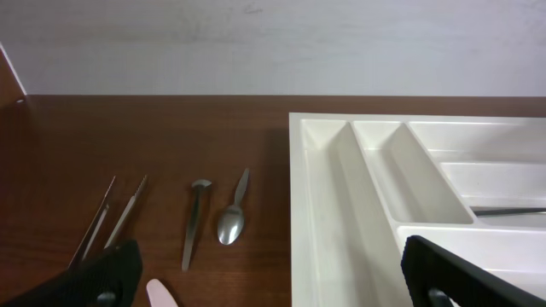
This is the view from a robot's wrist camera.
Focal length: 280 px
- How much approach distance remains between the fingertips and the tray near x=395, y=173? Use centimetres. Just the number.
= 27.3
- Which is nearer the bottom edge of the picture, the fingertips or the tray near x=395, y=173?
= the fingertips
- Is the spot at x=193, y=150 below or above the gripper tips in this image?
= above
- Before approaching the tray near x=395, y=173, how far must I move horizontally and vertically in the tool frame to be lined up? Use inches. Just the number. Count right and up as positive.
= 6.9, -5.0
